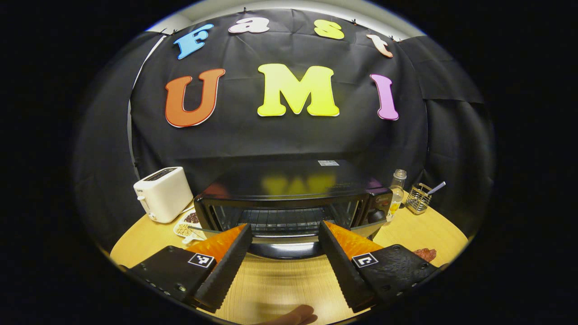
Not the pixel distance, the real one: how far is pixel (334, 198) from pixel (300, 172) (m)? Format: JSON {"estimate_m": 0.111}
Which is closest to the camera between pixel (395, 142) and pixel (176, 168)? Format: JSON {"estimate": "pixel (176, 168)"}
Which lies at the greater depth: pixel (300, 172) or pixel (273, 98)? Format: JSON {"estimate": "pixel (273, 98)"}
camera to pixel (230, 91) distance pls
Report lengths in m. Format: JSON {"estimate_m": 0.448}
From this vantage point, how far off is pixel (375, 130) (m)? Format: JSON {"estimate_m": 0.525}
